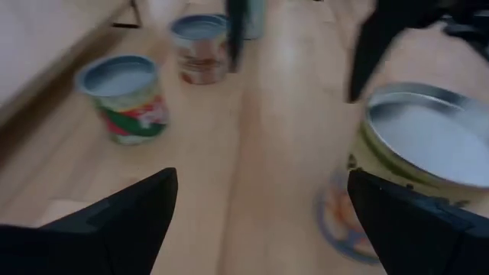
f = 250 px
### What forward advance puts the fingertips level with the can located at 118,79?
Approx. 127 mm

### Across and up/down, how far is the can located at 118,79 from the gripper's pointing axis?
125 mm left, 31 mm up

